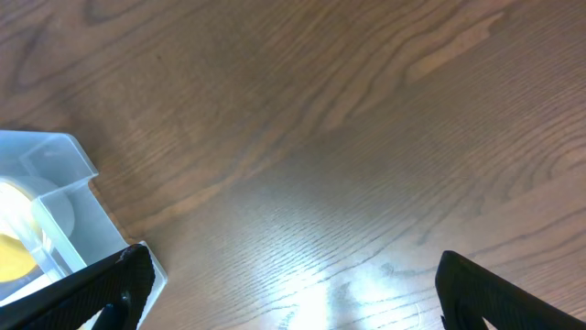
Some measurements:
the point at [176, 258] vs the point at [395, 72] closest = the point at [395, 72]
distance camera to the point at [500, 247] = 35.8 centimeters
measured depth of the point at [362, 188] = 35.7 centimeters
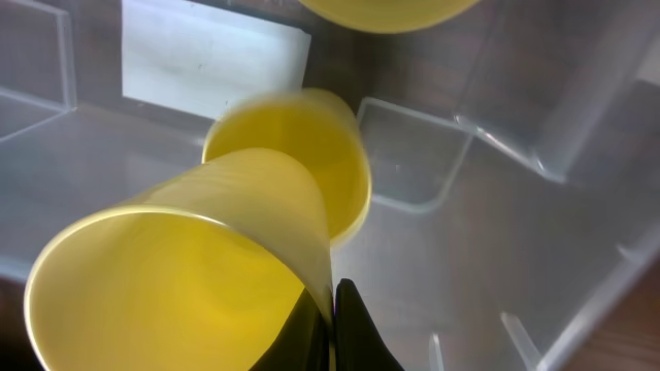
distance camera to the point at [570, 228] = 24.3 centimeters
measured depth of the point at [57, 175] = 27.4 centimeters
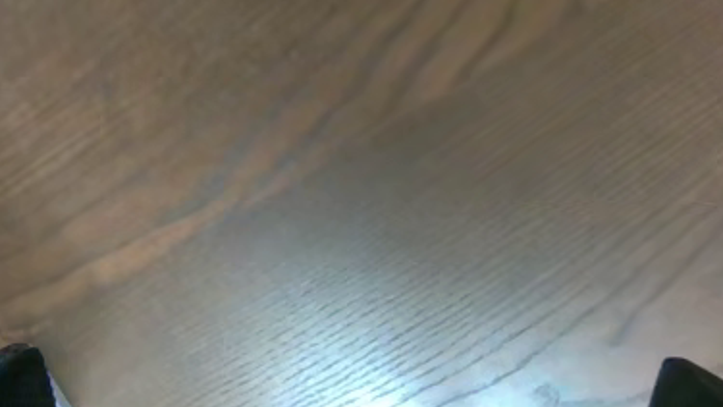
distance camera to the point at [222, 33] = 34.3 centimeters
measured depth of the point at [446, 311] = 37.2 centimeters
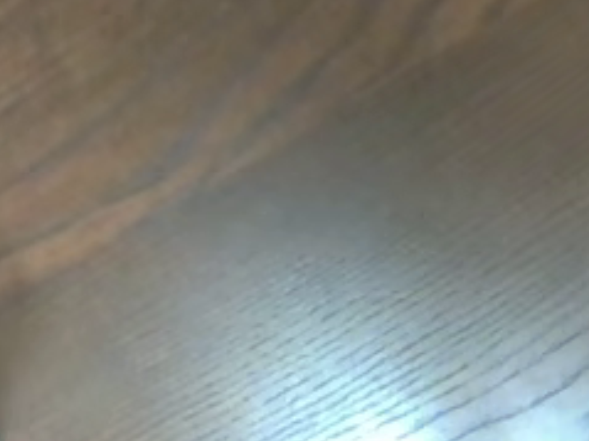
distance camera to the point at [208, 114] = 36.0 centimeters
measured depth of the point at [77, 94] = 36.4 centimeters
